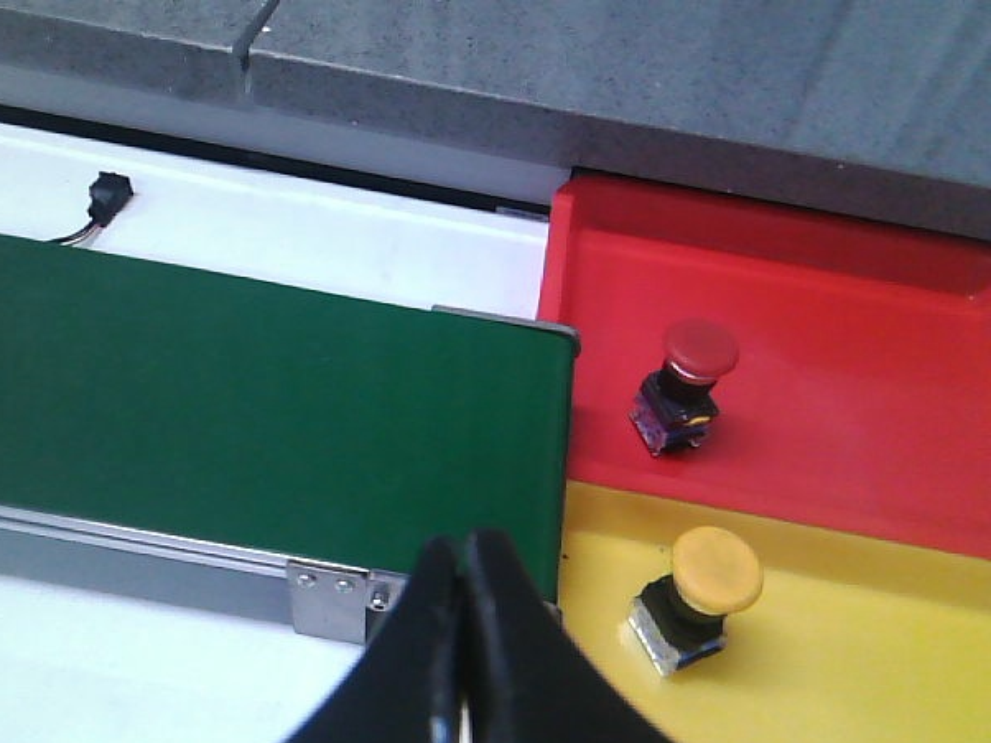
In the left-right direction, the red-capped button located at (700,346) is displaced from the claw by 11.7cm right.
With respect to the gripper tips, the lateral displacement of the red tray located at (853,424) is 23.0cm right.
To be level with the yellow button located at (718,575), the gripper must still advance 18.7cm.
The approach depth from the fingertips to the red tray located at (853,424) is about 35.2cm.
Lining my fingers up with the yellow button located at (718,575) takes a sideways move of 10.2cm right.
